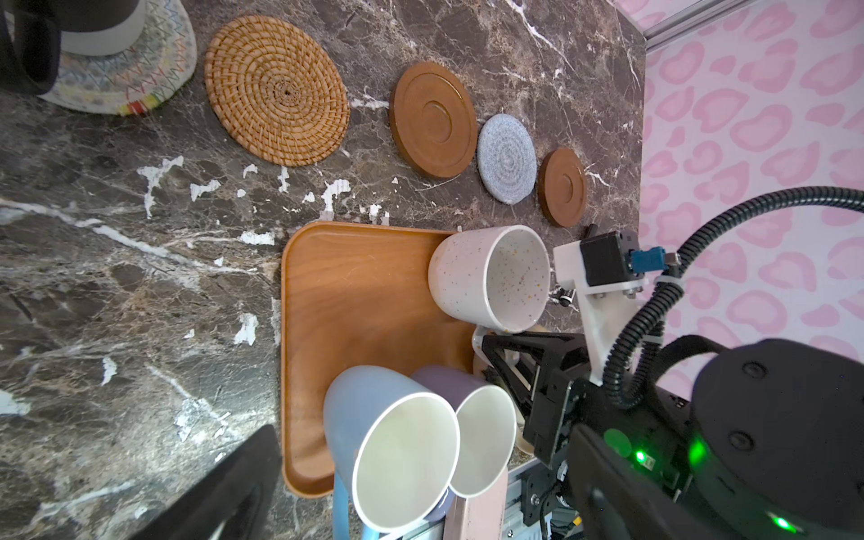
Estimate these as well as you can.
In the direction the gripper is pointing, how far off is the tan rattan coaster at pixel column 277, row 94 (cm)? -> about 21.1 centimeters
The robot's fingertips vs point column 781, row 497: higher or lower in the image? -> higher
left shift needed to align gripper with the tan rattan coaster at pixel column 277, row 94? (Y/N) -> Y
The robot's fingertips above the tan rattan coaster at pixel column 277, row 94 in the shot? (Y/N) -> N
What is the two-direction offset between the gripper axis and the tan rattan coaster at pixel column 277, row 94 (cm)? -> 11.4 centimeters left, 9.6 centimeters up
